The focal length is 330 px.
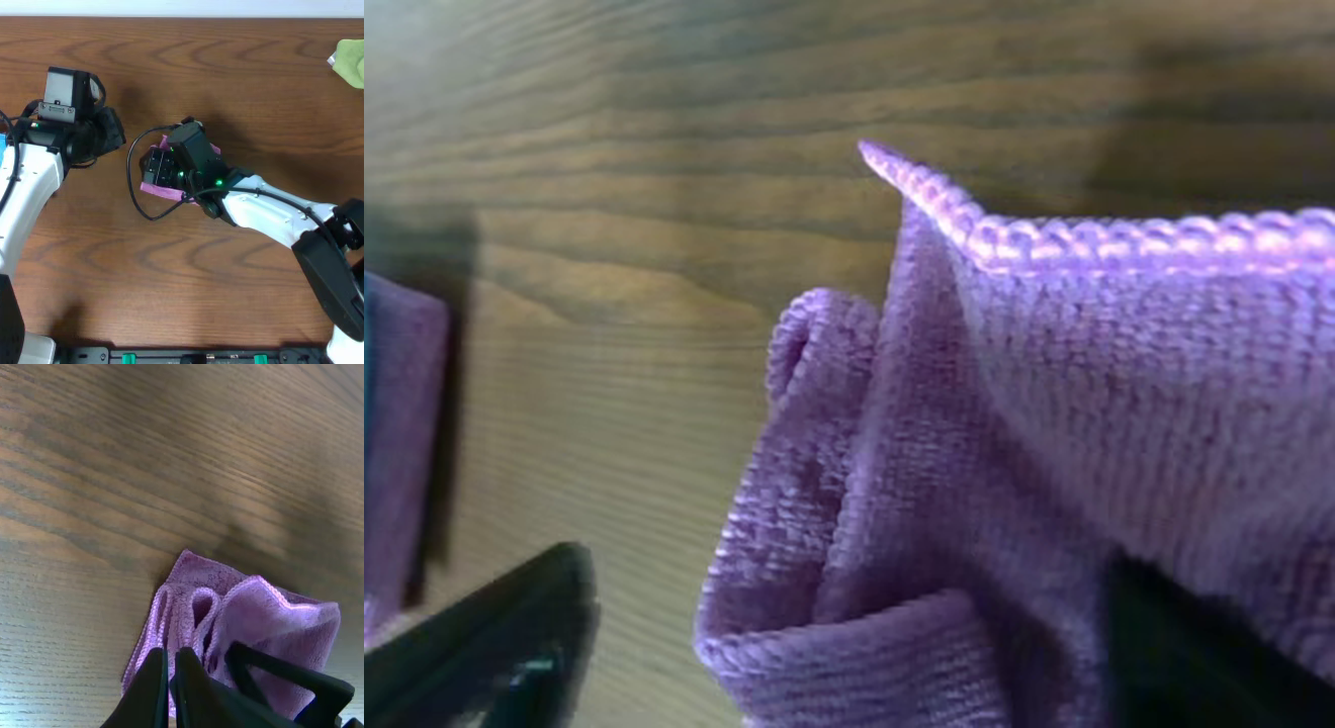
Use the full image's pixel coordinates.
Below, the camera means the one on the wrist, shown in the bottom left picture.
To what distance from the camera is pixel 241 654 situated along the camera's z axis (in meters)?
0.229

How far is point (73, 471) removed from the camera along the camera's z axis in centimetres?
20.5

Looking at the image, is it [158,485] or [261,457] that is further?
[261,457]

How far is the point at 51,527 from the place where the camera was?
0.659 ft

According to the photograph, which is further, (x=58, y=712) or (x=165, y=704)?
(x=58, y=712)

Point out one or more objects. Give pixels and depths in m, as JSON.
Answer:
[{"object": "crumpled purple cloth", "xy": [265, 627], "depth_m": 0.241}]

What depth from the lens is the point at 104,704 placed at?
22.2 cm

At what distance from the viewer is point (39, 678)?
201 millimetres

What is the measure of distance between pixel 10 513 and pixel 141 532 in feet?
0.273

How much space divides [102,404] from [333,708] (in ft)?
0.789

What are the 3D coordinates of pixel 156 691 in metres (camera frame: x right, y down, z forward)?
(-0.006, 0.030, 0.068)

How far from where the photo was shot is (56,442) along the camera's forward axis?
199mm

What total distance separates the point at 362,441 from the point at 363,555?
113mm

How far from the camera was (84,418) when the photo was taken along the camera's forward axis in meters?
0.206

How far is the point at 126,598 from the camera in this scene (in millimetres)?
225

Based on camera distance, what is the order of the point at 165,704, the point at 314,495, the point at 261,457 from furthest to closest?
the point at 314,495 → the point at 261,457 → the point at 165,704

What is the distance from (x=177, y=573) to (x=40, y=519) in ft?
0.331

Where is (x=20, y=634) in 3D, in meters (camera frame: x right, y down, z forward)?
(-0.099, 0.054, 0.195)
